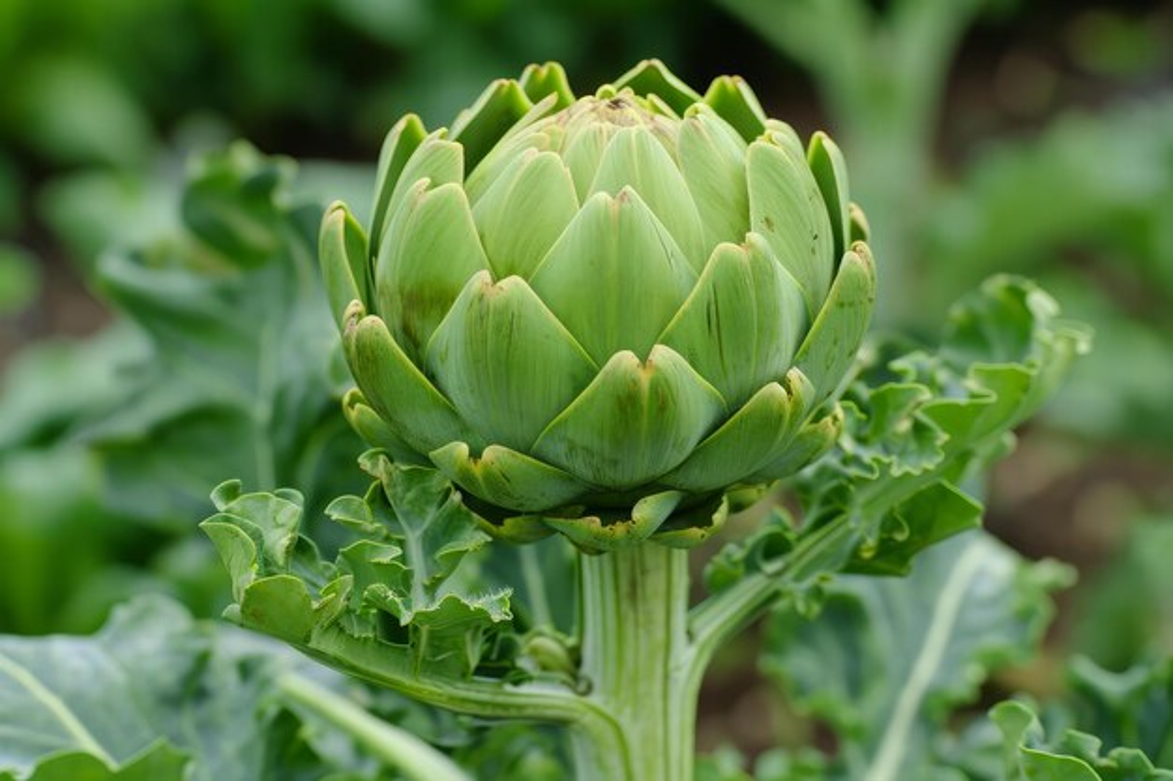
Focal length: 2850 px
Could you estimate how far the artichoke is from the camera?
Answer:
517 mm
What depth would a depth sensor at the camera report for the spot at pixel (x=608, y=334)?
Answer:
519 mm
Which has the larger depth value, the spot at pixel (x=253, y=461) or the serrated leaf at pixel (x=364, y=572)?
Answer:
the spot at pixel (x=253, y=461)
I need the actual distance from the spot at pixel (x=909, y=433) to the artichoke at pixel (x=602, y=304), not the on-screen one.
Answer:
90 mm
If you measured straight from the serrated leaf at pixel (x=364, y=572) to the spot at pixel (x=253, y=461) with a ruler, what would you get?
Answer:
205 mm
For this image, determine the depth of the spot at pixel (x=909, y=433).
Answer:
577 mm
